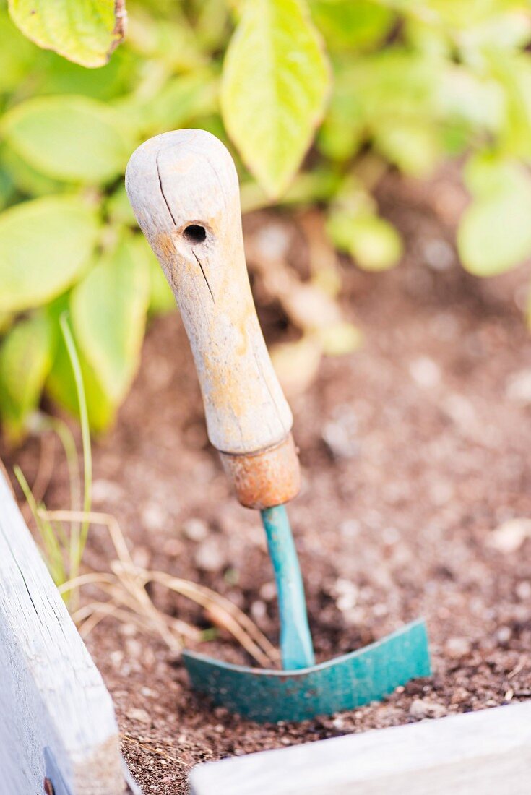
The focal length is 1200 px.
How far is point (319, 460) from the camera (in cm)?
54.7
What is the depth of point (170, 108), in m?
0.482
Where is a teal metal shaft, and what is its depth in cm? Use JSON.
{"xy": [288, 590], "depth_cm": 41.1}
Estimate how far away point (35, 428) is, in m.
0.556
